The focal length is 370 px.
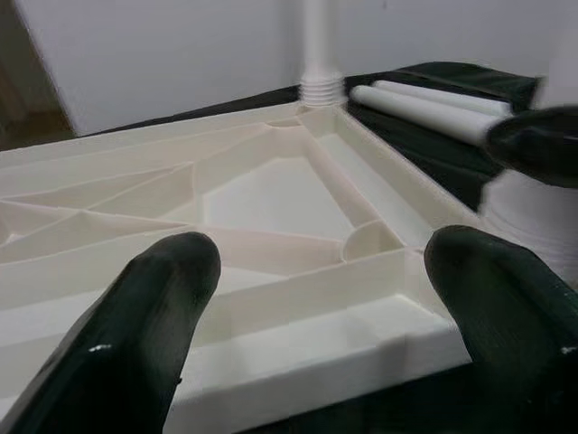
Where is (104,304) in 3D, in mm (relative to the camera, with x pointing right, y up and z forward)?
(-33, -15, 62)

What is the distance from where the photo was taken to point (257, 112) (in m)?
0.34

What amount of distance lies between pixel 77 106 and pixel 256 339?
0.48 meters

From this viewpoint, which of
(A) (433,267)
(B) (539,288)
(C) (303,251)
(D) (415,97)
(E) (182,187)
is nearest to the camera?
(B) (539,288)

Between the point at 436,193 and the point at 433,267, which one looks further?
the point at 436,193

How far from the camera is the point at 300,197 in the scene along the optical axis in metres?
0.28

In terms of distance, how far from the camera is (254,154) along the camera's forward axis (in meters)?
0.33

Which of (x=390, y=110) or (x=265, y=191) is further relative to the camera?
(x=390, y=110)

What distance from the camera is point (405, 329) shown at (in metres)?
0.15

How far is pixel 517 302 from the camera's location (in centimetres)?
6.7

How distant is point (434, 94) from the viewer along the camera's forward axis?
389mm

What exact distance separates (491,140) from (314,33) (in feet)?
0.84

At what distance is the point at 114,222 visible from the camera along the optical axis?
0.23 m

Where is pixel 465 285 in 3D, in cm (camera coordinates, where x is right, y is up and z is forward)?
(3.9, -1.5, 8.3)

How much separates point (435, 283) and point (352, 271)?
61 mm

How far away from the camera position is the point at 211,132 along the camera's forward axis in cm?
32.3

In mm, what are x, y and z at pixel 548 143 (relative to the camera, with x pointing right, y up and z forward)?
(78, 23, 111)

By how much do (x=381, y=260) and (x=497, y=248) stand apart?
84 millimetres

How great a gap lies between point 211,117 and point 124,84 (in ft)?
0.84

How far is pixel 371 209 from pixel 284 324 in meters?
0.09

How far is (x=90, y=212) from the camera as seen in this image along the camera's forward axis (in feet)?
0.75

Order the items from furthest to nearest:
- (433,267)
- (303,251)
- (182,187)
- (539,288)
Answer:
(182,187), (303,251), (433,267), (539,288)

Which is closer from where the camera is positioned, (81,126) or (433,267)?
(433,267)
